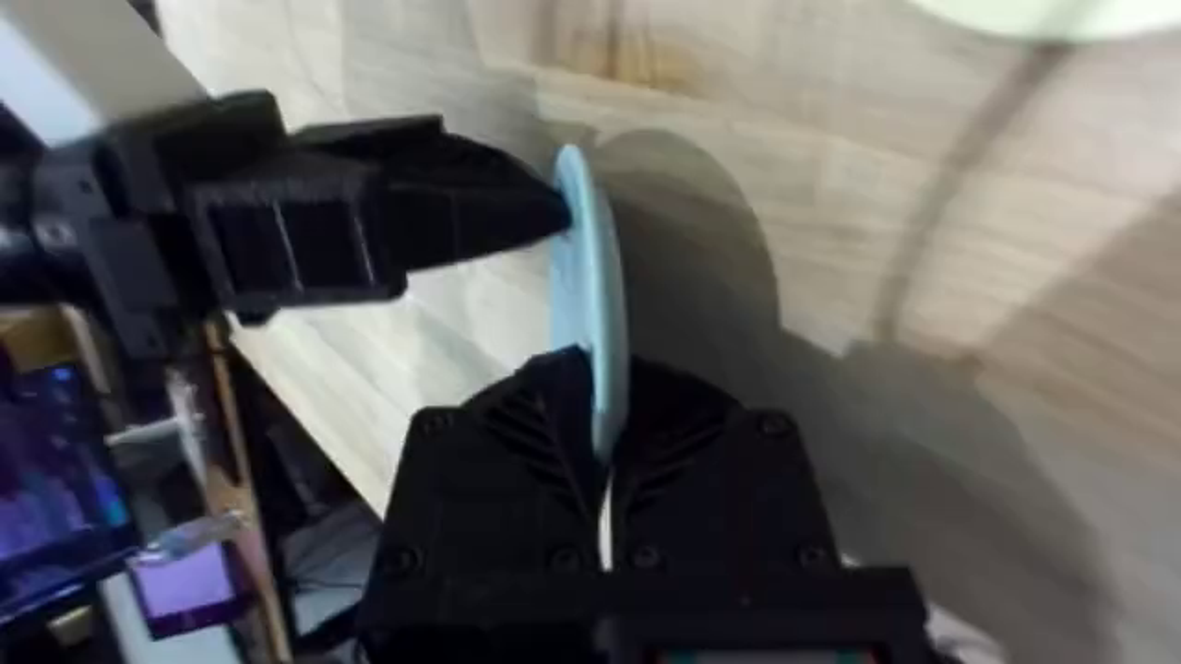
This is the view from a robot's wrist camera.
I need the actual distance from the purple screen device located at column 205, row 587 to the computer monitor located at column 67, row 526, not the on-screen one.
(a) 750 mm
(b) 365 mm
(b) 365 mm
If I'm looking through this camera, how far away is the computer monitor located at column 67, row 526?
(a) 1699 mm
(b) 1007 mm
(a) 1699 mm
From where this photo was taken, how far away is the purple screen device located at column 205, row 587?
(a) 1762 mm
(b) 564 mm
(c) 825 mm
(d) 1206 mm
(a) 1762 mm
